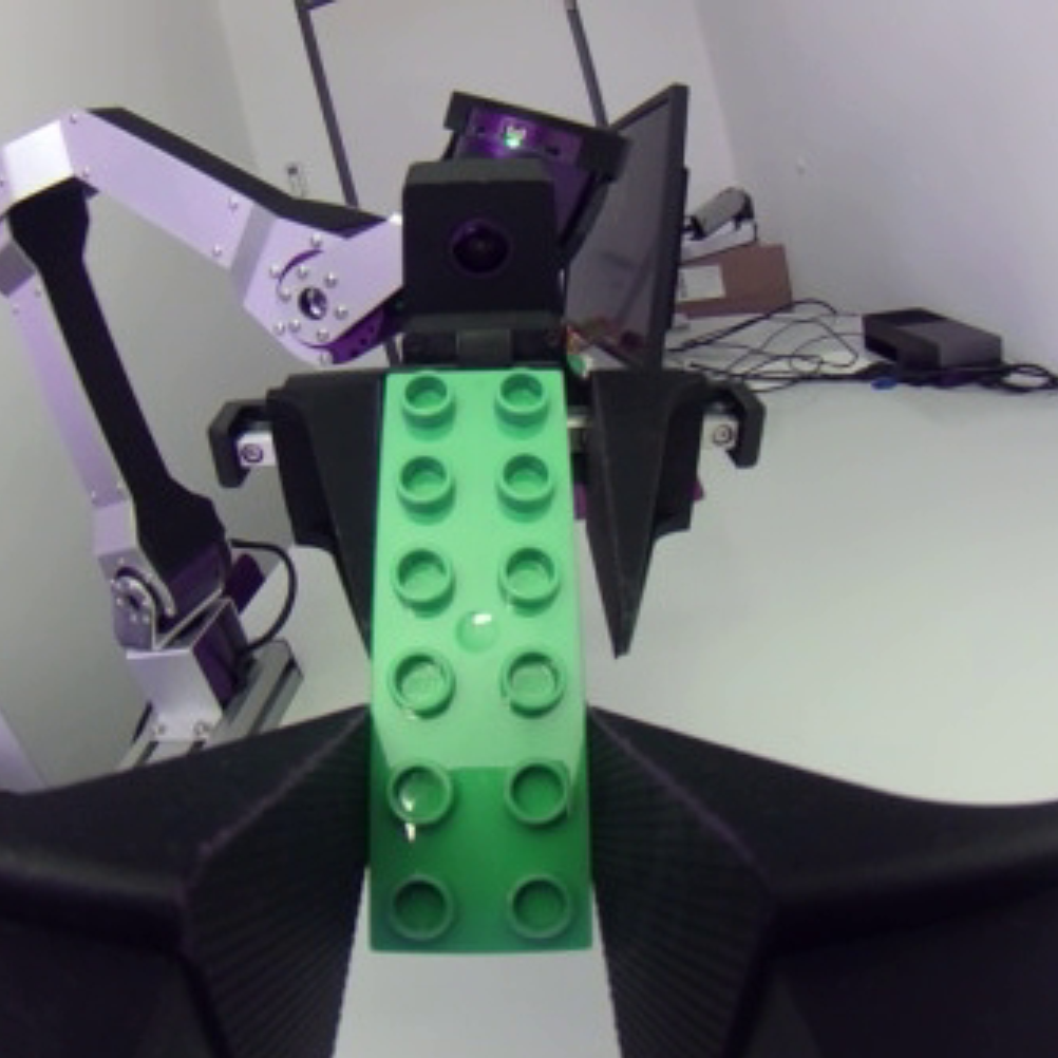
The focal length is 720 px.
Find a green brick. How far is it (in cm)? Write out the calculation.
Location: (476, 764)
Opposite edges: (372, 661), (578, 656)
Apparent size = sqrt((578 - 372)^2 + (661 - 656)^2) = 206 px
Real size ≈ 3.1 cm
Depth = focal length * real size / apparent size = 720 * 3.1 / 206 = 10.8 cm
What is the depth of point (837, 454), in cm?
69.6
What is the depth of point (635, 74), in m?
2.212
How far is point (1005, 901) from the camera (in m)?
0.038
